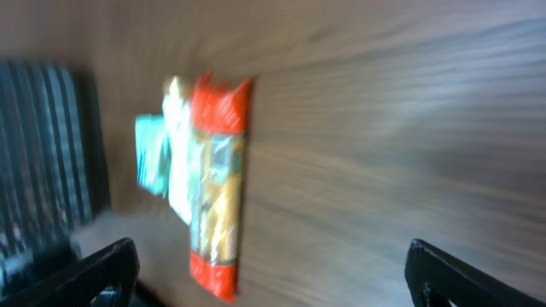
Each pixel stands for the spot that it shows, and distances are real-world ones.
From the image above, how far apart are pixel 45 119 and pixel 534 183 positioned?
680mm

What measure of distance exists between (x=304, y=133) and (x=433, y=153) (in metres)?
0.12

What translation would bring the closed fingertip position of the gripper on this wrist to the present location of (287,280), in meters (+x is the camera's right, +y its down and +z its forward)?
(0.021, 0.123, 0.245)

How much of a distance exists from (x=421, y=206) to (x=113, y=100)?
54.8 centimetres

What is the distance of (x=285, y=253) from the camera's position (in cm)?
33.5

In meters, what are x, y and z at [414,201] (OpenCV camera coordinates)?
(0.124, 0.042, 0.237)

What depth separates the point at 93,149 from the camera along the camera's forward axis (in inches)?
23.06

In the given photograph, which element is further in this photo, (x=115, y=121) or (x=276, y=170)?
(x=115, y=121)

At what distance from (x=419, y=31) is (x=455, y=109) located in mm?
67

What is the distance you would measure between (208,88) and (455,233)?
283mm

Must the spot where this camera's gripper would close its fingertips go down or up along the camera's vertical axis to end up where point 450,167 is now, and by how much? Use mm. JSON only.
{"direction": "up", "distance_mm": 23}

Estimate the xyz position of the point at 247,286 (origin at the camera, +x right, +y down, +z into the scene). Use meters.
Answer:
(-0.032, 0.187, 0.386)

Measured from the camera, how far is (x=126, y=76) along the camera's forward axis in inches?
19.37

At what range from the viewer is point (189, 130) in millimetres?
353

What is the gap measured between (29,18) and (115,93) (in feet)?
1.66

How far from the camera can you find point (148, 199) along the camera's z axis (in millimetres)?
516

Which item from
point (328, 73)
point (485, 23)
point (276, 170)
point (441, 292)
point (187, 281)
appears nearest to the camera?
point (441, 292)

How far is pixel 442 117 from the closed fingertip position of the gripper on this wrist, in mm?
191

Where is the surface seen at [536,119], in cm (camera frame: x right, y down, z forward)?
(17.7, -2.2, 18.3)

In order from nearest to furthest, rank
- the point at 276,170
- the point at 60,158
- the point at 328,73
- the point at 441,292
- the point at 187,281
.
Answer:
the point at 441,292 < the point at 328,73 < the point at 276,170 < the point at 187,281 < the point at 60,158

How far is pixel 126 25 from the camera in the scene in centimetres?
46.5

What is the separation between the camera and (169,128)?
37.6 cm

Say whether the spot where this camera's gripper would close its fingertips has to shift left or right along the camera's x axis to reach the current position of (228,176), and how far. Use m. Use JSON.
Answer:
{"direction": "left", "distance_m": 0.051}

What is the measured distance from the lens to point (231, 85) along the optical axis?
0.34 meters

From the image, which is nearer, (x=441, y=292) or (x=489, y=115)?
(x=441, y=292)

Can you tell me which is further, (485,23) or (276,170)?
(276,170)

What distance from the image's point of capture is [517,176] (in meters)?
0.19
